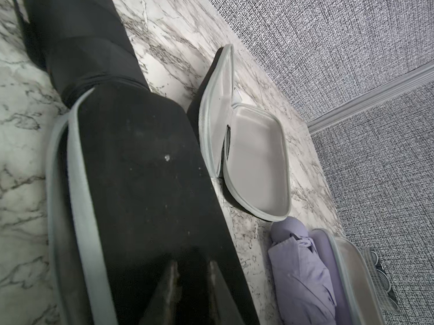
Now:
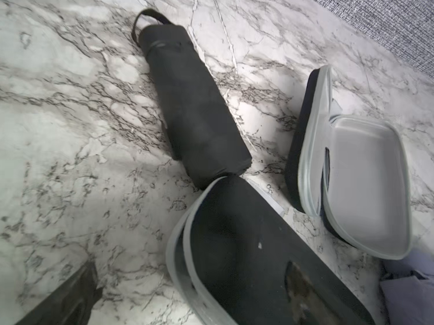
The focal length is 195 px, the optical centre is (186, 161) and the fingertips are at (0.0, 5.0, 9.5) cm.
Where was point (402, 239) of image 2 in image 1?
[285, 205]
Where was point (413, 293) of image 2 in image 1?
[291, 252]
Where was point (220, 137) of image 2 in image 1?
[104, 39]
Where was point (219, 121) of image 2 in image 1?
[105, 25]
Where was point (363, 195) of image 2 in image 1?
[255, 172]
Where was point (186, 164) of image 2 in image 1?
[51, 70]
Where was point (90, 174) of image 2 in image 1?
out of view
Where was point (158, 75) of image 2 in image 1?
out of view
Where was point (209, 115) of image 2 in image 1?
[91, 13]
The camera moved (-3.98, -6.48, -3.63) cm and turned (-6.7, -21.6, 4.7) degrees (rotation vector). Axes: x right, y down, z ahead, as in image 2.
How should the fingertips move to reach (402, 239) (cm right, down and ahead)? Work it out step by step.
Match in image 1: (285, 205)
Lens distortion: small
With the camera's turn undone = (285, 205) rotated by (6.7, 21.6, -4.7) degrees = (406, 178)
Disparity in y = 178 - 239 = -61 px
Pixels from centre = 178 - 161 = 17 px
Depth = (focal length × move down - pixels from centre × move ahead) / disparity = (195 × (-6.48) - 17 × (-3.63)) / (-61) = (-1263.6 - (-61.71)) / (-61) = -1201.89 / (-61) = 19.7 cm
Right of the camera ≈ 22.0 cm
Down from the camera ≈ 7.5 cm
From the fingertips = (right, down, depth) - fingertips = (22.0, 7.5, 19.7) - (0.0, 5.0, 9.5) = (22.0, 2.5, 10.2) cm
Between the fingers? no
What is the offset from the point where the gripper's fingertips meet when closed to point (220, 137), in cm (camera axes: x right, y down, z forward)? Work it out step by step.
Match in image 1: (104, 39)
Lens distortion: small
With the camera's turn undone = (104, 39) rotated by (6.7, 21.6, -4.7) degrees = (169, 22)
Disparity in y = 22 - 137 = -115 px
Pixels from centre = 22 - 161 = -139 px
Depth = (focal length × move down - pixels from centre × move ahead) / disparity = (195 × (-6.48) - (-139) × (-3.63)) / (-115) = (-1263.6 - 504.57) / (-115) = -1768.17 / (-115) = 15.4 cm
Right of the camera = (x - centre x) × depth / focal length = (220 - 186) × 15.4 / 195 = 2.7 cm
Down from the camera = (y - centre y) × depth / focal length = (137 - 161) × 15.4 / 195 = -1.9 cm
From the fingertips = (right, down, depth) - fingertips = (2.7, -1.9, 15.4) - (0.0, 5.0, 9.5) = (2.7, -6.9, 5.9) cm
Between the fingers? no
